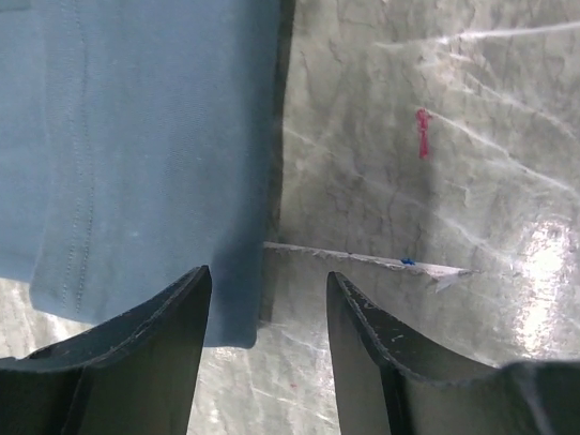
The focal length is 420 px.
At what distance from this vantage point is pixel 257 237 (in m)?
0.165

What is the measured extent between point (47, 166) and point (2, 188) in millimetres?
36

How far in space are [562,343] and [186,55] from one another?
16.9cm

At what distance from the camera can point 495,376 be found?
37mm

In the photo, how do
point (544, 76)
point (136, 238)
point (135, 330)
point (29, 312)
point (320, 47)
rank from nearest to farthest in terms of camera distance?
point (135, 330)
point (544, 76)
point (320, 47)
point (136, 238)
point (29, 312)

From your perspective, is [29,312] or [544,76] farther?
[29,312]

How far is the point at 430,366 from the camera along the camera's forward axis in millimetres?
70

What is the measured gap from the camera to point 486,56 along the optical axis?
0.139m

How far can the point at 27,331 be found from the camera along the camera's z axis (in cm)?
22.8

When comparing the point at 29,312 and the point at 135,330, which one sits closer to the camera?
the point at 135,330

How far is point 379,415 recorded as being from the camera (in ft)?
0.213

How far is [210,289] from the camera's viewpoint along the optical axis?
148 millimetres

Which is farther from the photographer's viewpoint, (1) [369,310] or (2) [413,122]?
(2) [413,122]

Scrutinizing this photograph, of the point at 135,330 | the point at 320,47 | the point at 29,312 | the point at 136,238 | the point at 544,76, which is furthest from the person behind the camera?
the point at 29,312

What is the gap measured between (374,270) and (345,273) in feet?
0.037

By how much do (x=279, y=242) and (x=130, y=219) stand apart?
0.219 ft

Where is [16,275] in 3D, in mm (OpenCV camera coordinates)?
(-146, 31, 219)

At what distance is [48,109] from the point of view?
194 millimetres

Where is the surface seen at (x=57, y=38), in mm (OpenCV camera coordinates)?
(-103, -79, 184)

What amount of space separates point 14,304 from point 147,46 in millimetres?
164

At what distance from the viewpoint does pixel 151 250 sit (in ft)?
0.583

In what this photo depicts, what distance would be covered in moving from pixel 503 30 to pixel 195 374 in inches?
5.76

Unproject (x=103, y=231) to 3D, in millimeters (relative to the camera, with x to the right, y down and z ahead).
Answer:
(-84, 7, 187)
